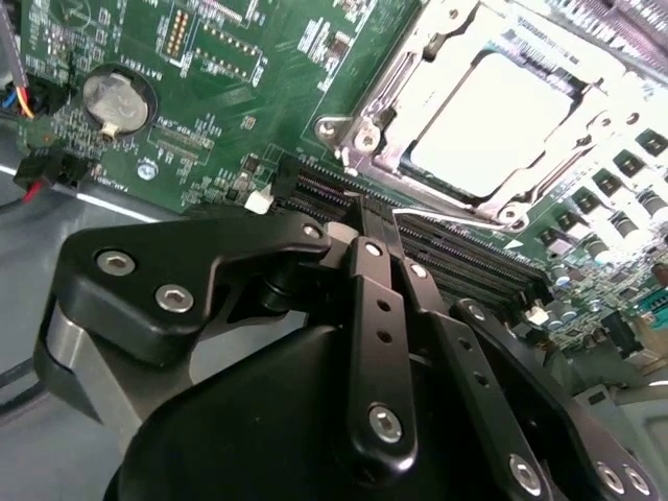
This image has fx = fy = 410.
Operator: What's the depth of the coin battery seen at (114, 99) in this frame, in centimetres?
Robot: roughly 13 centimetres
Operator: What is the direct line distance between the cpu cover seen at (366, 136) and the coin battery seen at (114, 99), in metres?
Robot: roughly 0.08 metres
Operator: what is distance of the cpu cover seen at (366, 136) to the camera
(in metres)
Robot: roughly 0.14 metres
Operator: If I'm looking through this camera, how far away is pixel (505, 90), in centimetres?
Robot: roughly 13 centimetres
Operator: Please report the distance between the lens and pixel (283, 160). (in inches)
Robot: roughly 6 inches
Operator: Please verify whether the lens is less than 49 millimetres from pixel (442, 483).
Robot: no
